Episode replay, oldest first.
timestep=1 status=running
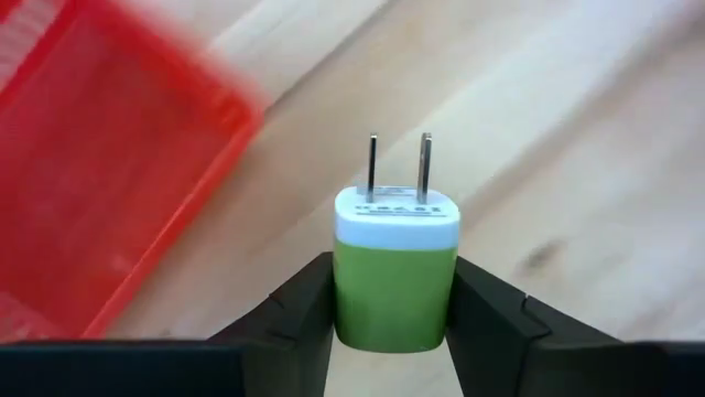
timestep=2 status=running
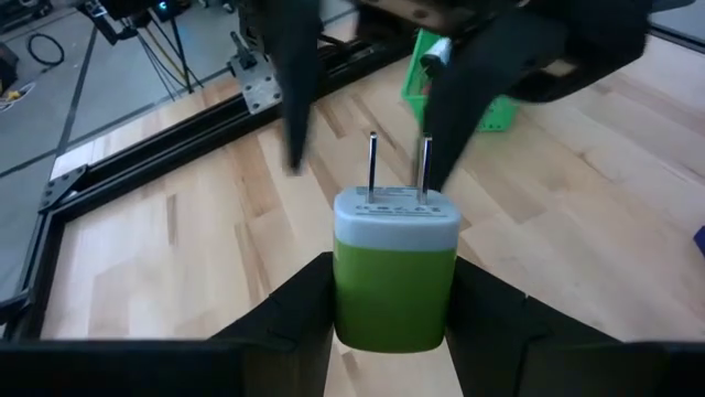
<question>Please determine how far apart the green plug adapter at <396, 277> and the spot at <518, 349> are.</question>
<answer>about 2.7 cm</answer>
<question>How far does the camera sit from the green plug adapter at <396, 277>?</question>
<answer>about 7.9 cm</answer>
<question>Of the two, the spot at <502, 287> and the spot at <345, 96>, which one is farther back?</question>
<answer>the spot at <345, 96></answer>
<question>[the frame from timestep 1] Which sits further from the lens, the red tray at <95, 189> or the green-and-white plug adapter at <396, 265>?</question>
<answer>the red tray</answer>
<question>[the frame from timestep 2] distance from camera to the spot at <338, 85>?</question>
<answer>about 48.6 cm</answer>
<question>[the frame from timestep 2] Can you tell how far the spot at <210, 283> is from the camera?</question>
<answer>about 33.9 cm</answer>
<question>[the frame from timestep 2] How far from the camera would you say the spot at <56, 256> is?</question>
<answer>about 41.7 cm</answer>
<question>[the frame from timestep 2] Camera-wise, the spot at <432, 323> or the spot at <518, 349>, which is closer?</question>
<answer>the spot at <518, 349></answer>
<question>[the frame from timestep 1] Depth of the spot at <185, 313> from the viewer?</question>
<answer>about 16.7 cm</answer>
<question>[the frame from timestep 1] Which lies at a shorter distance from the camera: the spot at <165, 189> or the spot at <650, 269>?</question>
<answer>the spot at <165, 189></answer>
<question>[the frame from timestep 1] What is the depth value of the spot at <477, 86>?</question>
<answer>about 17.1 cm</answer>
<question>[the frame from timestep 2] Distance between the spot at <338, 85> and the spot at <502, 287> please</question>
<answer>about 44.7 cm</answer>
